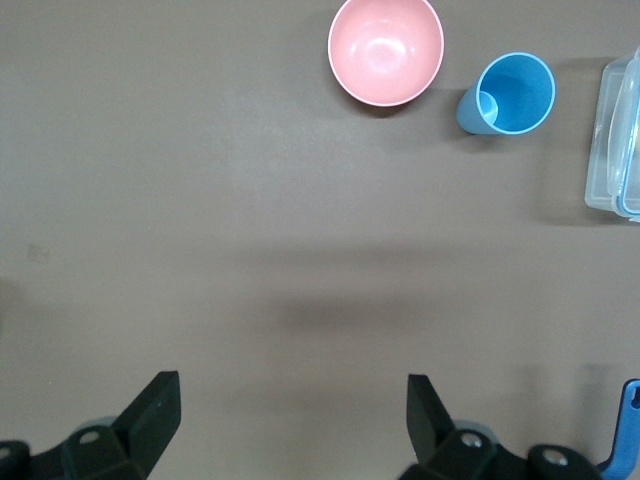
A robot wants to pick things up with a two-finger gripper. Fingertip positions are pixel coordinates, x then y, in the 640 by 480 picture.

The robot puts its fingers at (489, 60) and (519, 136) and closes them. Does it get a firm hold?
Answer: Yes

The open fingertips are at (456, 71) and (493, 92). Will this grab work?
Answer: Yes

